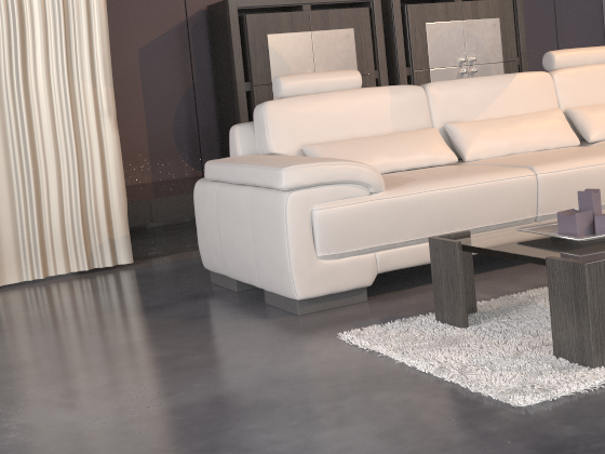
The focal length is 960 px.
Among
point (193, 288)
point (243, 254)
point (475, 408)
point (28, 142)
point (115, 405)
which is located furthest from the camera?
point (28, 142)

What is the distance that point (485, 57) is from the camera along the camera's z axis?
653cm

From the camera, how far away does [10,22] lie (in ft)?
14.4

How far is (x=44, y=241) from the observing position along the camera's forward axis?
4578 mm

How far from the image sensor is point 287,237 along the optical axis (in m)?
3.32

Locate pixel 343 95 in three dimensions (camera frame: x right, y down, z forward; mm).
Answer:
(176, -571, 4133)

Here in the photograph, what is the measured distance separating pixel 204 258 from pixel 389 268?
0.94 meters

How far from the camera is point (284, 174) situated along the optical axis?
3.29 metres

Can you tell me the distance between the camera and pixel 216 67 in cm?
599

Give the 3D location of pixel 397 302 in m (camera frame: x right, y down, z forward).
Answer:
(0.34, 0.27, 3.46)

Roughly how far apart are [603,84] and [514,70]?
1940 millimetres

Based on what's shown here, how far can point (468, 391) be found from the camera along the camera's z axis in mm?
2426

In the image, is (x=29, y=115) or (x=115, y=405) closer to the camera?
(x=115, y=405)

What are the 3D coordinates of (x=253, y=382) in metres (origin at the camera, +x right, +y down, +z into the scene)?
(-0.14, 0.42, 2.68)

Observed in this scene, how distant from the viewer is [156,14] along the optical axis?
5.89 metres

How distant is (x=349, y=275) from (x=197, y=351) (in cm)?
66

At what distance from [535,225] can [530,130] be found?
1.50 m

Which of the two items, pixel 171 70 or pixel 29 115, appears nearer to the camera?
pixel 29 115

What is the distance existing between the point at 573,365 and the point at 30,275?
2.83 meters

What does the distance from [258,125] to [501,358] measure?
1.75 metres

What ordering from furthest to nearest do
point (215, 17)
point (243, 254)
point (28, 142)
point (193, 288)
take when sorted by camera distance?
point (215, 17)
point (28, 142)
point (193, 288)
point (243, 254)

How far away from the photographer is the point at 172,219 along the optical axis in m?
5.00
